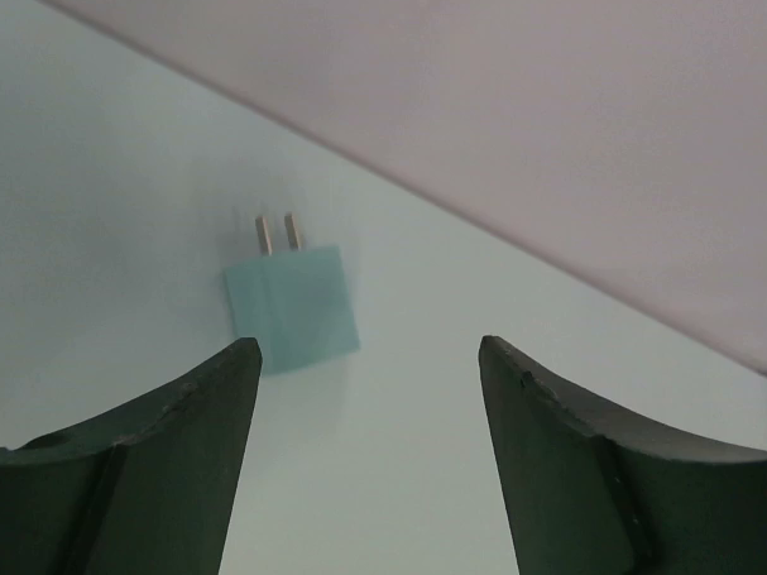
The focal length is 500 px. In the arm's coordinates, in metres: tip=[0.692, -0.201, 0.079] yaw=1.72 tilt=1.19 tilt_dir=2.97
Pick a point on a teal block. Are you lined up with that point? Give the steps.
Teal block: pixel (289, 306)
Spot straight below the gripper: (307, 356)
Offset right in the image ≈ -0.008 m
Offset up in the image ≈ 0.017 m
Image right, in the arm's axes = (cos(yaw), sin(yaw)) = (cos(1.72), sin(1.72)) = (-0.149, 0.989)
Image up, in the arm's axes = (-sin(yaw), cos(yaw)) = (-0.989, -0.149)
Move = offset right × image right + offset up × image up = -0.008 × (-0.149, 0.989) + 0.017 × (-0.989, -0.149) = (-0.016, -0.010) m
Target = tip + move = (0.692, -0.201) + (-0.016, -0.010) = (0.676, -0.211) m
Distance to move = √((-0.016)² + (-0.010)²) = 0.019 m
Lined up (within 0.02 m)? 0.019 < 0.02, so yes
